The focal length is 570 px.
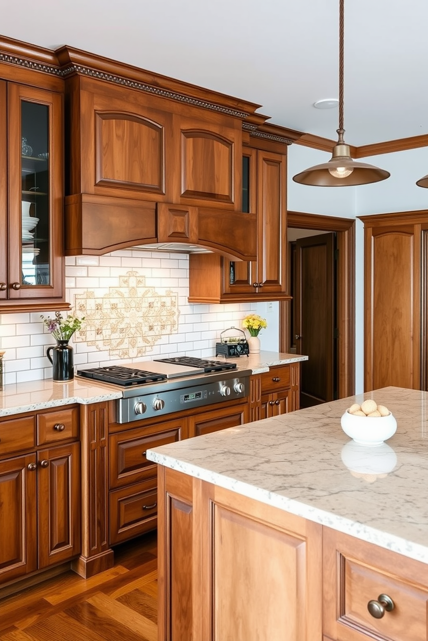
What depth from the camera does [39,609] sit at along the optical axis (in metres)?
2.72

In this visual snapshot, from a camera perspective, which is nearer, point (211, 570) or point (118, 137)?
point (211, 570)

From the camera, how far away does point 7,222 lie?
299 centimetres

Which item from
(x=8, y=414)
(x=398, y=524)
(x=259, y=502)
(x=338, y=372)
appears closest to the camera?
(x=398, y=524)

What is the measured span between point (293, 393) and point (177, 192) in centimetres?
183

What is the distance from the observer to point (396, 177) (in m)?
5.32

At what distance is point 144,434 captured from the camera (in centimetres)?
330

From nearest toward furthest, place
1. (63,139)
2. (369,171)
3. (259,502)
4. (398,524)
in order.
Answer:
(398,524) → (259,502) → (369,171) → (63,139)

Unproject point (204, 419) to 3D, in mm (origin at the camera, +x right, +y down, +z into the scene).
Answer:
(-62, 630, 3637)

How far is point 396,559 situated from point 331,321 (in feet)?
14.9

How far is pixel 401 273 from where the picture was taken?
16.6 feet

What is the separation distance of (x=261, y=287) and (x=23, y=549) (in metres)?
2.56

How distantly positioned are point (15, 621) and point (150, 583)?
67cm

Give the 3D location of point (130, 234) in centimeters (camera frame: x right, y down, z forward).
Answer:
(-49, -51, 337)

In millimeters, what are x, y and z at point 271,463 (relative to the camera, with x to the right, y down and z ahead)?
(182, 456, 1821)

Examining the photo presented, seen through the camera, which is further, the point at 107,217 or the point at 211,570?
the point at 107,217

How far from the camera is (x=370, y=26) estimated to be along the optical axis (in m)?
2.82

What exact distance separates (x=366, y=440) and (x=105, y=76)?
2.46m

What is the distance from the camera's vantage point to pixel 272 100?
3.94 metres

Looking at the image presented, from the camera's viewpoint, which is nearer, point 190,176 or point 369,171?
point 369,171

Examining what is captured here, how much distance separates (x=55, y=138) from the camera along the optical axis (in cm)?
315

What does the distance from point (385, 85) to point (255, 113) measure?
3.12 feet

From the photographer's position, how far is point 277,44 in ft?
9.89
